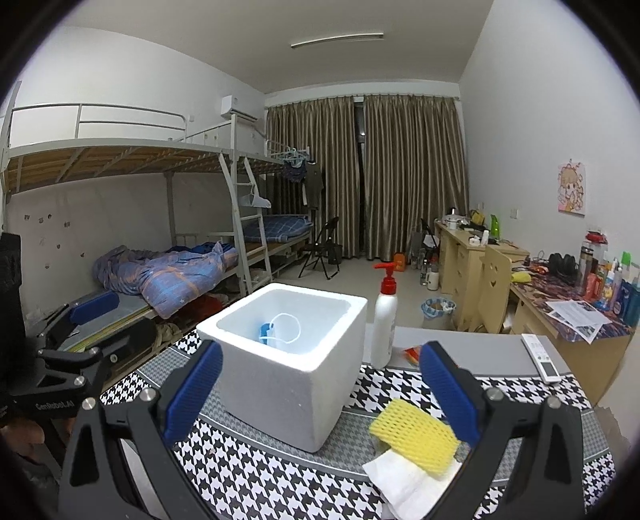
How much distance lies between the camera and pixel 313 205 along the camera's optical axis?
3766mm

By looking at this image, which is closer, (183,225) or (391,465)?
(391,465)

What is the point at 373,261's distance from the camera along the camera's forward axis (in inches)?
155.37

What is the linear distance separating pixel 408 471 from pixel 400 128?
4055mm

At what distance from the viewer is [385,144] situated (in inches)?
131.62

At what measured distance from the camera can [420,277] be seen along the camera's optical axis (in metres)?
3.069

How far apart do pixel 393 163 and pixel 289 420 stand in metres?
3.854

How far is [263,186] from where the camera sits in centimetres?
409.7

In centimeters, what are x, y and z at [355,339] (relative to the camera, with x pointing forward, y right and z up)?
(32.4, 4.8, -9.0)

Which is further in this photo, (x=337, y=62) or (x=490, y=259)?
(x=337, y=62)

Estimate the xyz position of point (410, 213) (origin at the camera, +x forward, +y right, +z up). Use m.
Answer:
(3.569, 1.403, 0.923)

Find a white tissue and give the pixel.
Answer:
(404, 480)

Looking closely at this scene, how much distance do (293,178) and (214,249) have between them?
1.672m

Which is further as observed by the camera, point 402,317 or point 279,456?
point 402,317

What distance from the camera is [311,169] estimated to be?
3.499 m

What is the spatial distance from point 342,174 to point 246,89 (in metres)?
2.274

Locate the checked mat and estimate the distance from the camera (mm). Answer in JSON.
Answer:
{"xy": [248, 472], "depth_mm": 226}

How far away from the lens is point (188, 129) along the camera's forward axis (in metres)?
2.348

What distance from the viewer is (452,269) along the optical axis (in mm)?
2388
